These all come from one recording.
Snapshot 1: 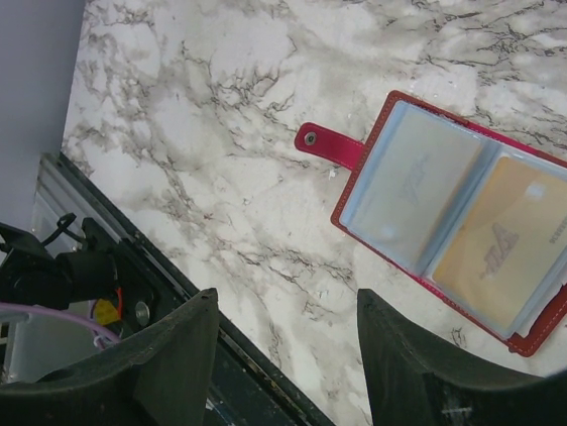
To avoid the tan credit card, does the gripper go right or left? left
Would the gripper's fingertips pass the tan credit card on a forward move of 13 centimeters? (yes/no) Yes.
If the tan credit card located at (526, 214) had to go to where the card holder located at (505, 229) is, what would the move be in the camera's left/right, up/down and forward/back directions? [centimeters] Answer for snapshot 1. 0.8 to the left; 0.8 down; 0.7 forward
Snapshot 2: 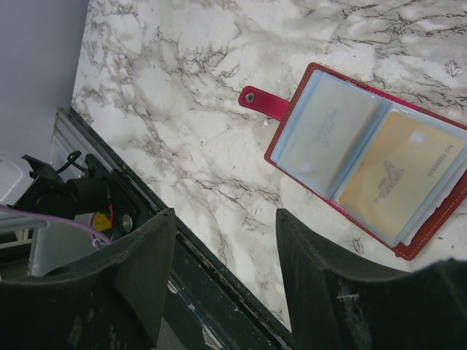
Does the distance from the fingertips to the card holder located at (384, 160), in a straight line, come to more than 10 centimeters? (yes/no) Yes.
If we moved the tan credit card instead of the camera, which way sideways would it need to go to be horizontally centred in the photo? left
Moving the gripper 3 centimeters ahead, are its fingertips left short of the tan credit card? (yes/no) Yes.
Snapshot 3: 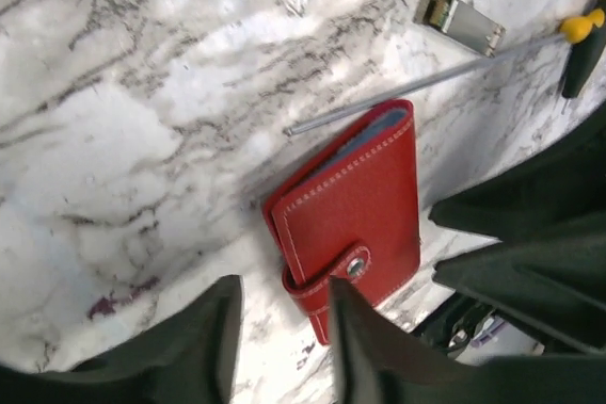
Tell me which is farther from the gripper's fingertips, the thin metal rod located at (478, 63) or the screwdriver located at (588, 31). screwdriver
